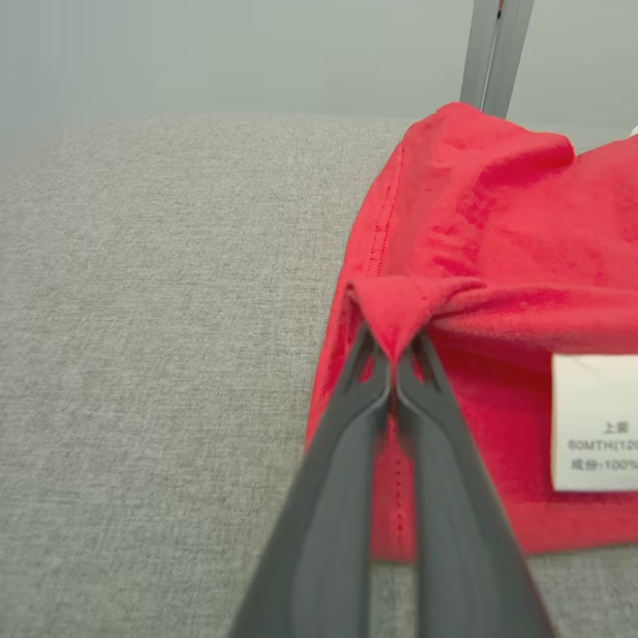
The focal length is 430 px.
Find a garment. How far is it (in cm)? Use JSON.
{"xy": [539, 249], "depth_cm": 19.4}
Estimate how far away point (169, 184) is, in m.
0.243
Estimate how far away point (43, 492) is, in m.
0.125
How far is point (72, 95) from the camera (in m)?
0.617
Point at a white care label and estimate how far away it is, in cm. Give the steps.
Pixel: (613, 388)
Edges: (612, 355), (612, 490)
Size in pixels = 490 − 355 = 135 px
True size ≈ 3.2 cm
Depth = focal length × true size ÷ size in pixels = 430 × 3.2 ÷ 135 = 10.2 cm
